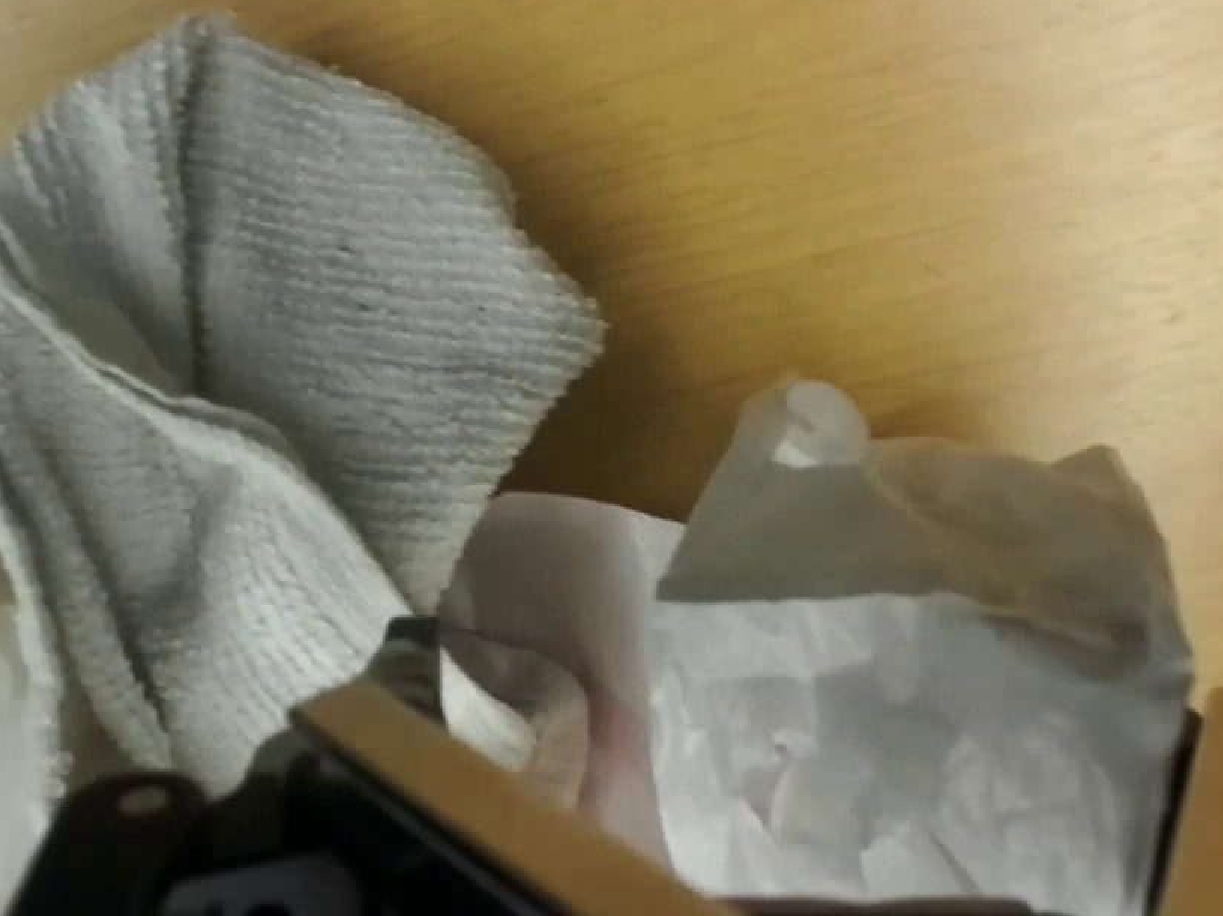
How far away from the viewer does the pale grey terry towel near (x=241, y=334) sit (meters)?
Somewhere near 0.241 m.
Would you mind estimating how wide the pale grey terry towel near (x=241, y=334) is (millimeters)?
About 134 mm, judging by the image.
